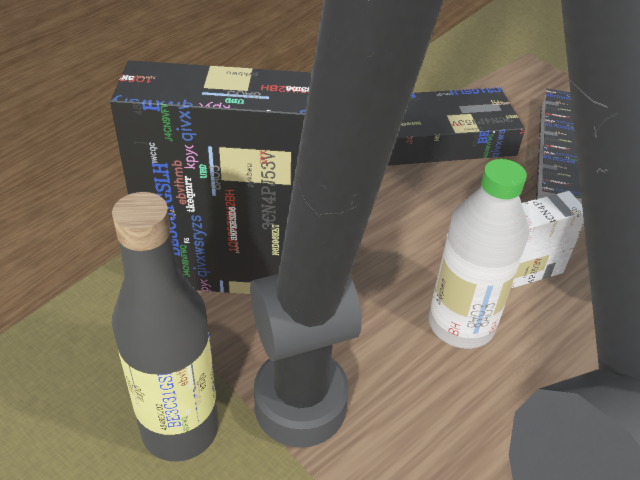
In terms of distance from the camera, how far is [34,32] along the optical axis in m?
2.37

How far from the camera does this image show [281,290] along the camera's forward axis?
0.45 metres

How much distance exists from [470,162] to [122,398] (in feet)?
1.48

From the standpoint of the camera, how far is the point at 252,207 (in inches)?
23.04

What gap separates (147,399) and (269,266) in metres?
0.18

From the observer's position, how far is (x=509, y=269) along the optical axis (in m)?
0.56

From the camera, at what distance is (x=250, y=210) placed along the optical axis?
58.8 centimetres

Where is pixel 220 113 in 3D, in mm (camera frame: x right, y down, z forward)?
(-71, -91, 521)

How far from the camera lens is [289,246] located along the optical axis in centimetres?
40.4

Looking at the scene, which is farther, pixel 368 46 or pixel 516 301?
pixel 516 301

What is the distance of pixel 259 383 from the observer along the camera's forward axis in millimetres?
556

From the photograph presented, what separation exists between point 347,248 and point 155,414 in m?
0.21

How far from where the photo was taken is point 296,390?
527 millimetres

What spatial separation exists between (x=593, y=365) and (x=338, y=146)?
41.4cm

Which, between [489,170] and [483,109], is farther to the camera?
[483,109]

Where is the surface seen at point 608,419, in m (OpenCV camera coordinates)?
(0.046, 0.029, 0.116)

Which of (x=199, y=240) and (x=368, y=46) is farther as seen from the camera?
(x=199, y=240)

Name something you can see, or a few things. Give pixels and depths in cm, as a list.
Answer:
- box (214, 161): 55.3 cm
